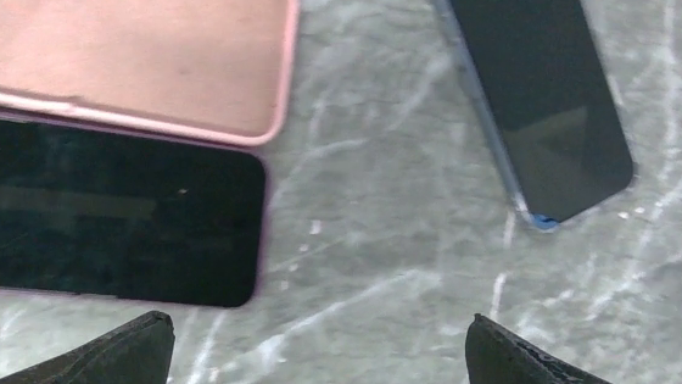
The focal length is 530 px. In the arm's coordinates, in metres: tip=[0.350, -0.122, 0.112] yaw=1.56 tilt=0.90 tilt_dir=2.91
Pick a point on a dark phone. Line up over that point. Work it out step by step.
Dark phone: at (509, 7)
Going straight down, the gripper lands at: (268, 294)
Error right in the image ≈ 0.111 m
Error up in the image ≈ 0.140 m
Image right, in the arm's axes = (cos(yaw), sin(yaw)) = (cos(1.56), sin(1.56)) = (0.011, 1.000)
Image up, in the arm's axes = (-sin(yaw), cos(yaw)) = (-1.000, 0.011)
Move = error right · image right + error up · image up = 0.111 · (0.011, 1.000) + 0.140 · (-1.000, 0.011) = (-0.139, 0.113) m
Target = tip + move = (0.350, -0.122) + (-0.139, 0.113) = (0.211, -0.009) m
Distance to move = √((-0.139)² + 0.113²) = 0.179 m
Lined up to begin with (within 0.02 m)? 0.179 ≥ 0.02, so no
